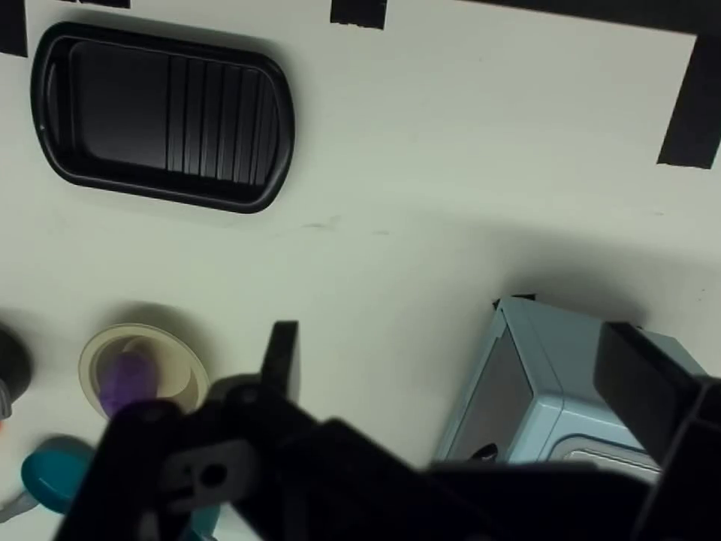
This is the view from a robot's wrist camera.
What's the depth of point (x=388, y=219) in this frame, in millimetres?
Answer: 577 millimetres
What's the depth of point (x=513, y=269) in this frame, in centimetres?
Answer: 59.2 centimetres
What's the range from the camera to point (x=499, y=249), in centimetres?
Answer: 58.4 centimetres
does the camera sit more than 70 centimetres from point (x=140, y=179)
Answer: no
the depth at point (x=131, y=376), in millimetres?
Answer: 626 millimetres
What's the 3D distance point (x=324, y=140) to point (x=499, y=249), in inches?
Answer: 8.4 inches
